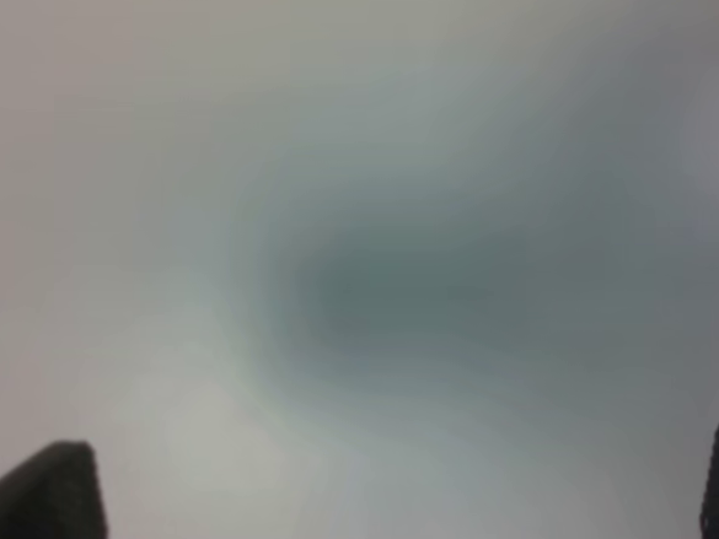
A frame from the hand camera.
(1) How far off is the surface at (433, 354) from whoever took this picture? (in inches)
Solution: 8.8
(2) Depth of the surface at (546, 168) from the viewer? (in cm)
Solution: 22.2
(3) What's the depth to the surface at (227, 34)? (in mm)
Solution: 226
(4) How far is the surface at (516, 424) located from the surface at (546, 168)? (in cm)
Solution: 7.7
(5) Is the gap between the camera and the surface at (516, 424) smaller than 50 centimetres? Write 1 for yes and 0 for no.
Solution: 1
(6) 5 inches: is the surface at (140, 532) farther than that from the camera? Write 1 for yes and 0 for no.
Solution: 1
